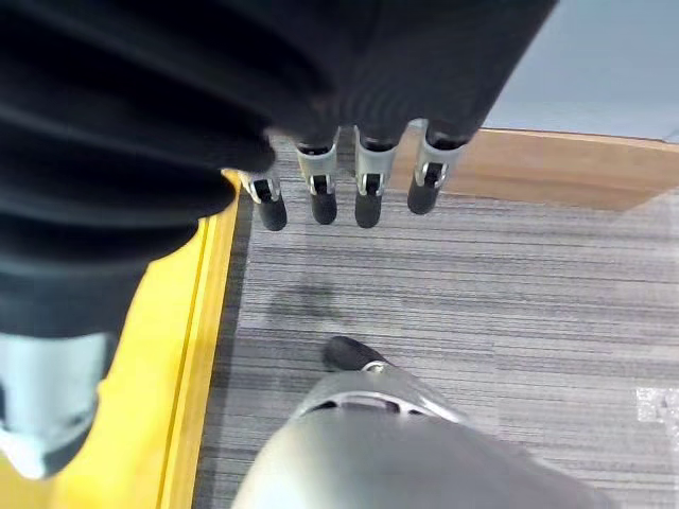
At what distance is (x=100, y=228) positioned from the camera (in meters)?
0.094

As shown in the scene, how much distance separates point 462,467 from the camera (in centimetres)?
15.3

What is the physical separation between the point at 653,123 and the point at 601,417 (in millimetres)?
466

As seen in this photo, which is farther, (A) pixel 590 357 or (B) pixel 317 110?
(A) pixel 590 357

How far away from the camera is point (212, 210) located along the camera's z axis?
0.354 ft

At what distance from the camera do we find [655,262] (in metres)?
0.607

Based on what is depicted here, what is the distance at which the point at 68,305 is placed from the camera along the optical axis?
0.108 metres

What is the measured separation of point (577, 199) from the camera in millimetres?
593

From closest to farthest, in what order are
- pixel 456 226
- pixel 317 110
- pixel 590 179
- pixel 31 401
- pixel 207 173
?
pixel 317 110
pixel 207 173
pixel 31 401
pixel 590 179
pixel 456 226

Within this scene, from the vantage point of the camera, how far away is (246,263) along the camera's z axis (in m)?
0.608

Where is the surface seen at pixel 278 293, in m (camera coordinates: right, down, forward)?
(-0.080, 0.041, 0.607)

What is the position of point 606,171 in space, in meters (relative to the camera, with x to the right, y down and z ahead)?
(0.410, -0.143, 0.482)

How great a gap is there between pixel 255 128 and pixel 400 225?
23.29 inches

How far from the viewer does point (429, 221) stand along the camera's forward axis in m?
0.638

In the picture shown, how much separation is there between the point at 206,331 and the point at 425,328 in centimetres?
37.3

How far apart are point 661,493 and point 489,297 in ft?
1.344

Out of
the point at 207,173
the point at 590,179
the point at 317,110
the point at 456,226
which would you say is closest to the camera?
the point at 317,110

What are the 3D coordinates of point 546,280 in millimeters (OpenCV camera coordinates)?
(408, 18, 611)

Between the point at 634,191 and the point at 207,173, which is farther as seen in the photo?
the point at 634,191

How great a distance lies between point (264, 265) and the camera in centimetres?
61.1

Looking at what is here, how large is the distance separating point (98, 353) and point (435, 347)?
1.828 ft

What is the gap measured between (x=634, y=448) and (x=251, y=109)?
790mm
